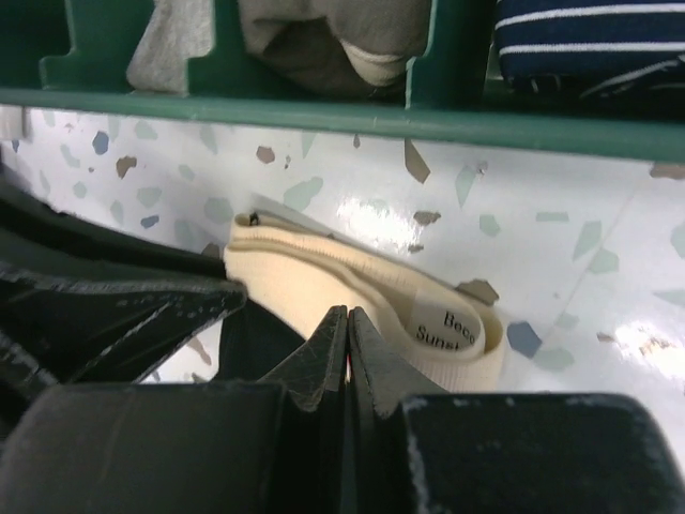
Question: how far is it the surface at (355, 27) to the surface at (476, 323)
I need it in centimetres. Roughly is fine. Format: JSON
Answer: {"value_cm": 11}

Question: What depth does the camera see the surface at (476, 323) at in centimetres? Roughly is fine. Format: JSON
Answer: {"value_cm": 16}

Question: Kindly provide the distance between the surface at (212, 145) and the surface at (136, 80). I need it in centimetres. Roughly is fine. Format: JSON
Answer: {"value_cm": 6}

Question: If you measured straight from the surface at (542, 39) to the surface at (26, 196) with a ruler, what would you get in centimetres? Roughly is fine. Format: JSON
Answer: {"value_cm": 18}

Question: Estimate depth: the surface at (136, 80). I need it in centimetres. Roughly is fine. Format: JSON
Answer: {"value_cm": 15}

Question: How far back from the surface at (542, 39) is the surface at (26, 196) along the optical axis in centimetres? Roughly is fine. Format: JSON
Answer: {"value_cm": 7}

Question: Am I right that the surface at (212, 145) is closer to the camera than the surface at (653, 203), or not? Format: JSON
Answer: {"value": false}

Question: Given 20 cm, is the surface at (355, 27) nearer the camera than that? Format: JSON
Answer: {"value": true}

